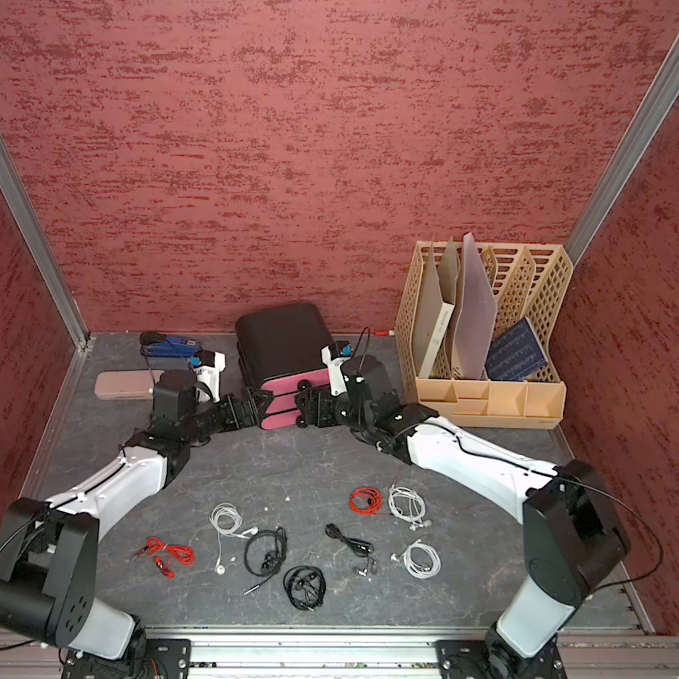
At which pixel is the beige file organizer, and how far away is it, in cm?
(474, 327), 104.0 cm
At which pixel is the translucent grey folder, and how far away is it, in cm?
(473, 327), 104.5 cm
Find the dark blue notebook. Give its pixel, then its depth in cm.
(515, 353), 103.9 cm
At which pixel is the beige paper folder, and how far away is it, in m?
(442, 268), 1.053 m
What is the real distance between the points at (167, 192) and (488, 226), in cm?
69.7
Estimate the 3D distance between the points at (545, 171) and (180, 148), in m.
0.723
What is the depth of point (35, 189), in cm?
95.7
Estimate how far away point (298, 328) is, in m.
1.021
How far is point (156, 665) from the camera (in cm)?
74.9
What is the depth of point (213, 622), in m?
0.803
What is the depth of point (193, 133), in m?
0.860
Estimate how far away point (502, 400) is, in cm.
105.4
